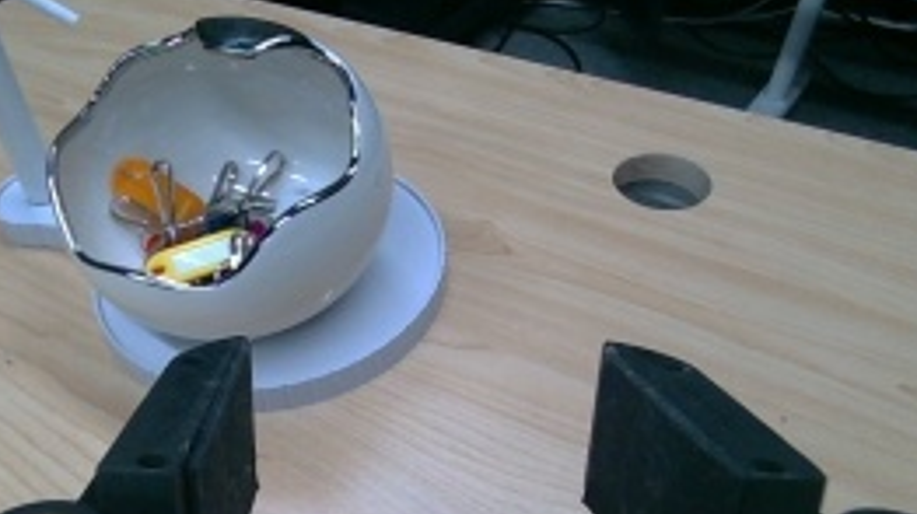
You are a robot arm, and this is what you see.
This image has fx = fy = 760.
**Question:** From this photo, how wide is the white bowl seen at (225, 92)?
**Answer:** approx. 132 millimetres

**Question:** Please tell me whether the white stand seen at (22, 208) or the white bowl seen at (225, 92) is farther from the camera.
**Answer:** the white stand

